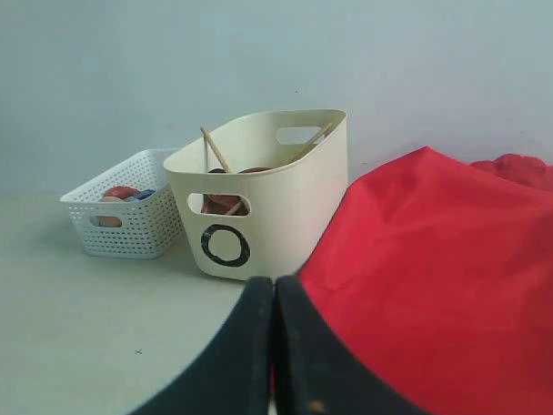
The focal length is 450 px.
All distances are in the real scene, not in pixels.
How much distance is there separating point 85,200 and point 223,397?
2.102ft

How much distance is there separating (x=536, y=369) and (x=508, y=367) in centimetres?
1.9

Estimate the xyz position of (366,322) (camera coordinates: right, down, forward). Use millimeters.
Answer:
(83, 106, 423)

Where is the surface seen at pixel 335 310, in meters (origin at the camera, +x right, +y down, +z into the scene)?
(0.057, 0.100, 0.443)

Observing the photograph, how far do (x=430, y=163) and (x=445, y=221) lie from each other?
0.260 feet

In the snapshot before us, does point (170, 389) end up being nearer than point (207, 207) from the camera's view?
Yes

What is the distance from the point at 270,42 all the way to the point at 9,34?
1.584 feet

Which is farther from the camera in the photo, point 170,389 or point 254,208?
point 254,208

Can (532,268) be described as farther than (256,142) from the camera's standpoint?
No

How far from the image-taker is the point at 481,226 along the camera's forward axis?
0.537m

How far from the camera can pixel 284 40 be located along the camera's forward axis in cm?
63.2

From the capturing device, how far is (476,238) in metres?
0.519

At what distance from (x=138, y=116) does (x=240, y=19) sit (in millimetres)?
259

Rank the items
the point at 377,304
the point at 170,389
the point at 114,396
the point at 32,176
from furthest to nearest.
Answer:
the point at 32,176 → the point at 377,304 → the point at 114,396 → the point at 170,389

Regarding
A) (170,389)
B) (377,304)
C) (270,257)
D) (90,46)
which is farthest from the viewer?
(90,46)

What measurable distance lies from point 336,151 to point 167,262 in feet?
0.861

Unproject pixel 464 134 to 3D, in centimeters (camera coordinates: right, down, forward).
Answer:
(25.8, -10.1, 62.0)

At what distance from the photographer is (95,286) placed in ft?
1.857

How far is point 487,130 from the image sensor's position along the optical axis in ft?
1.997

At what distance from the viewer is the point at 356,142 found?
2.213ft

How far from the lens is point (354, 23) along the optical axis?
59.2 centimetres

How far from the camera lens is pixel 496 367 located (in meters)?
0.357

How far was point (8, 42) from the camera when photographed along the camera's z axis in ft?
2.569
